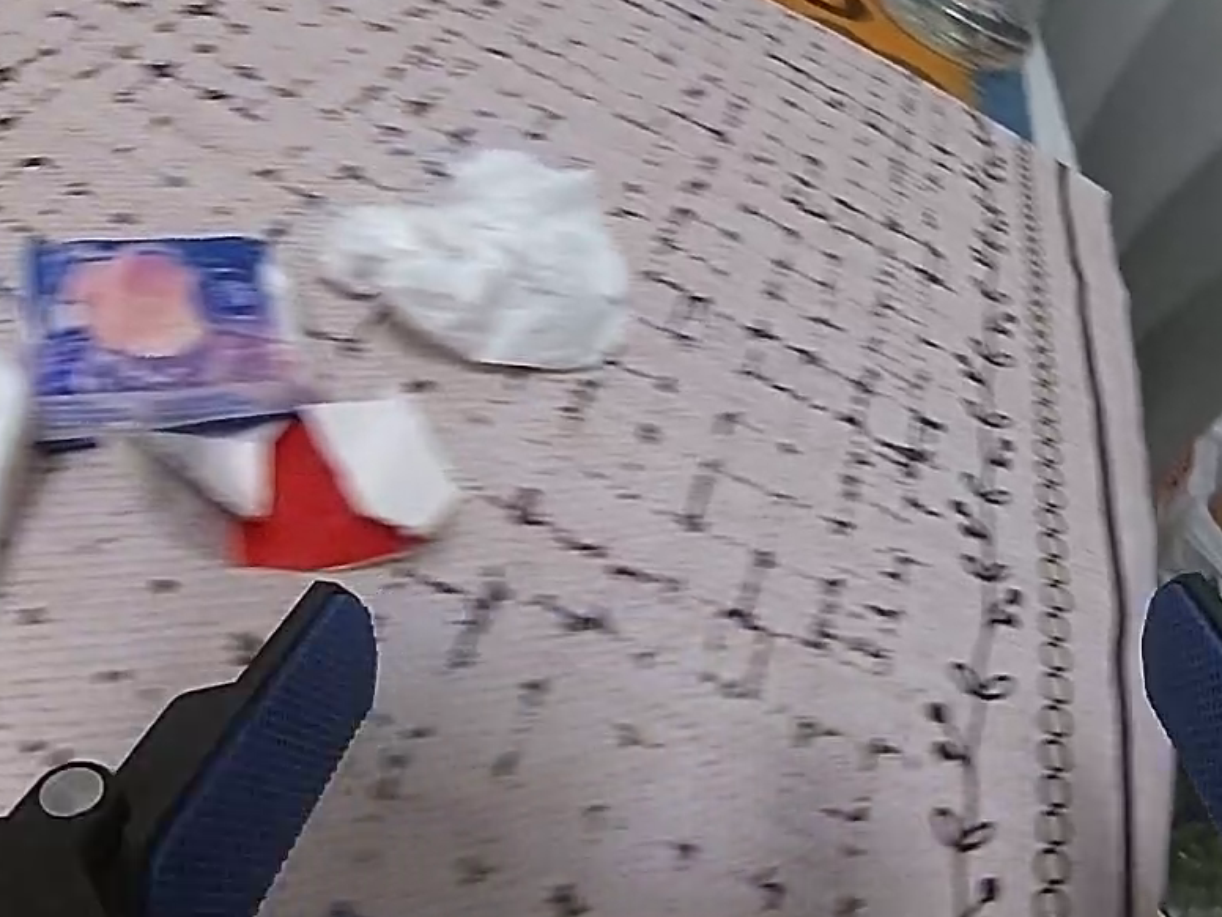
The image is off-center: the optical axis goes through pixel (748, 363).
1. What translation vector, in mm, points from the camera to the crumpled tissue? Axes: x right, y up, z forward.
[-64, 16, 245]
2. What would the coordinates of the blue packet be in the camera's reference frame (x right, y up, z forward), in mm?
[-137, 0, 193]
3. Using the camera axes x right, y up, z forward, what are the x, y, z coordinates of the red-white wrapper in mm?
[-94, -39, 199]
